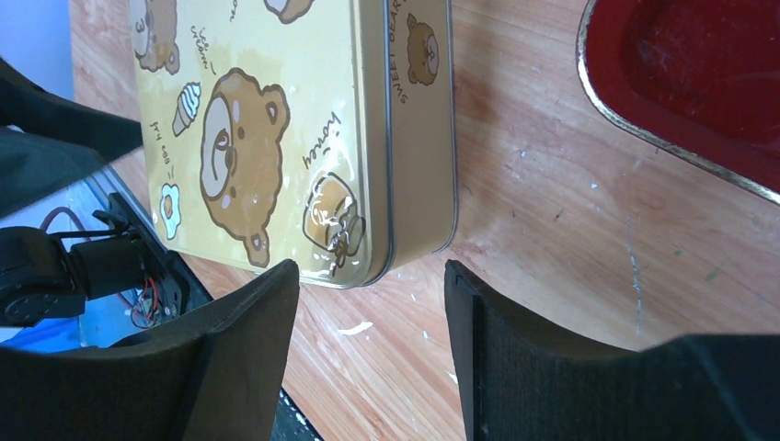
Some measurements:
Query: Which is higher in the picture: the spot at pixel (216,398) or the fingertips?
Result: the fingertips
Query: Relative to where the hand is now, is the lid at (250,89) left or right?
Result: left
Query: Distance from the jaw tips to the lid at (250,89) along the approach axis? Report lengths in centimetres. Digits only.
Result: 7.1
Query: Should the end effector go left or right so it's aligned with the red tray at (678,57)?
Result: right
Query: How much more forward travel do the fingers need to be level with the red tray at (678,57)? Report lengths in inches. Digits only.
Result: 1.5
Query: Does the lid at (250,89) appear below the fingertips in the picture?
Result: no
